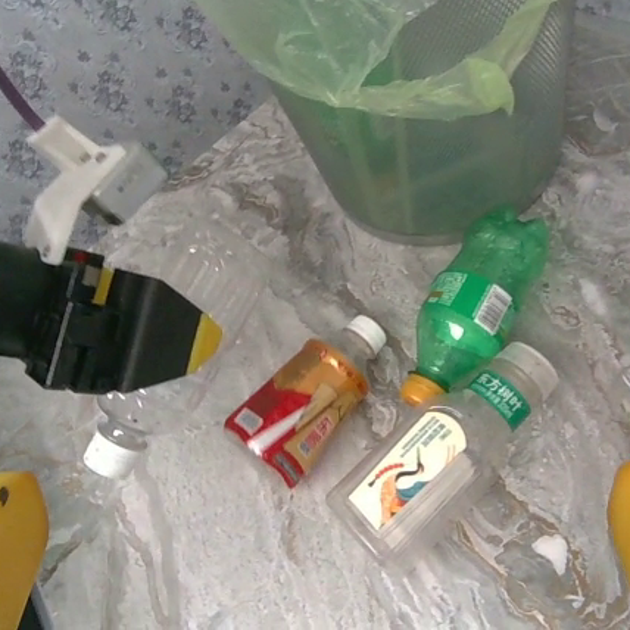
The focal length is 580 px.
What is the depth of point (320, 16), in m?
0.285
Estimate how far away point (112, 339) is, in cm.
28.5
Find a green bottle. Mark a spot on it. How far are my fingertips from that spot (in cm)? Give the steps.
Where the fingertips would meet: pixel (327, 495), depth ≈ 9.3 cm
Green bottle: pixel (474, 299), depth ≈ 38.3 cm
Forward = object depth - fingertip depth = 38.3 - 9.3 = 29.0 cm
Right of the fingertips ≈ 10.1 cm
Down from the fingertips ≈ -2.1 cm
Total distance = sqrt(forward^2 + right^2 + down^2) = sqrt(29.0^2 + 10.1^2 + (-2.1)^2) = 30.8 cm
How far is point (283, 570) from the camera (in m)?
0.386
